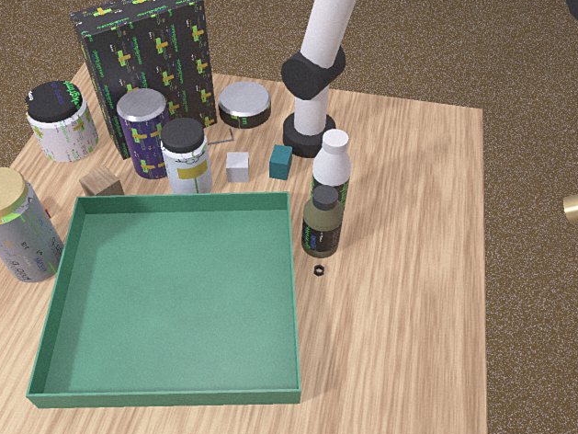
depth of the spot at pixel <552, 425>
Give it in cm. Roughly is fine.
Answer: 143 centimetres
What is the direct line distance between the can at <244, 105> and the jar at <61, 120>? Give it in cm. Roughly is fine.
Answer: 27 centimetres
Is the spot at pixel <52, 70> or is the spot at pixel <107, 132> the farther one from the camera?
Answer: the spot at pixel <52, 70>
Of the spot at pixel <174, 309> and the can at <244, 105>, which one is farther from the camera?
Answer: the can at <244, 105>
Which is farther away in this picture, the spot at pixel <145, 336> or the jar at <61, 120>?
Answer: the jar at <61, 120>
